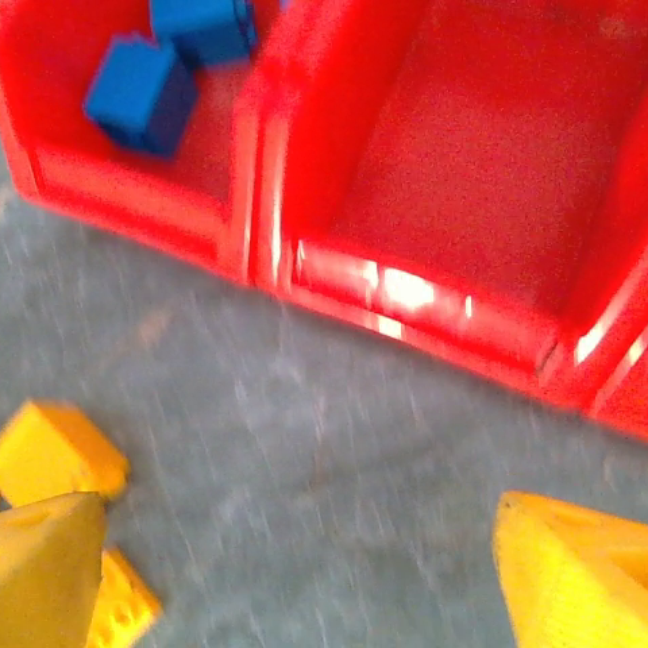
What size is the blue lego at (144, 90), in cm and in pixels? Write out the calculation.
Actual size ≈ 4.8 cm
Edges: (122, 145), (164, 43)
Size in pixels = sqrt((164 - 122)^2 + (145 - 43)^2) = 110 px
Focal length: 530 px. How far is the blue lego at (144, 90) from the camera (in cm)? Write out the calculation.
Depth = focal length * actual size / size in pixels = 530 * 4.8 / 110 = 23.1 cm
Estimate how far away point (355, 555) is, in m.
0.201
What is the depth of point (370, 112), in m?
0.221
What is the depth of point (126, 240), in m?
0.251
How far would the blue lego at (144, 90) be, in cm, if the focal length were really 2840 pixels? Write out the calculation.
Depth = focal length * actual size / size in pixels = 2840 * 4.8 / 110 = 123.9 cm
